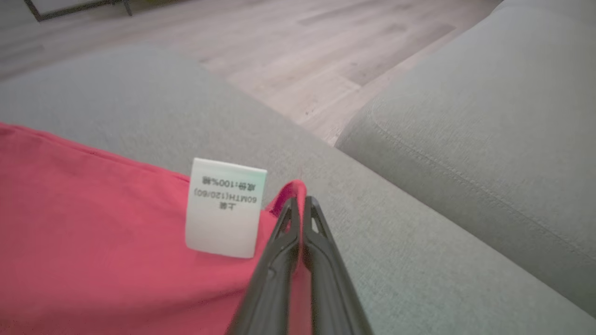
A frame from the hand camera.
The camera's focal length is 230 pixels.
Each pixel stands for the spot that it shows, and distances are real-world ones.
range pixel (533, 232) to pixel (501, 319)	16.8 cm
depth reading for pixel (112, 31)	125.8 cm
pixel (353, 199) z distance from camera	21.6 cm
farther from camera (pixel (506, 217) vs pixel (501, 319))	pixel (506, 217)
pixel (533, 232) distance to camera	25.5 cm
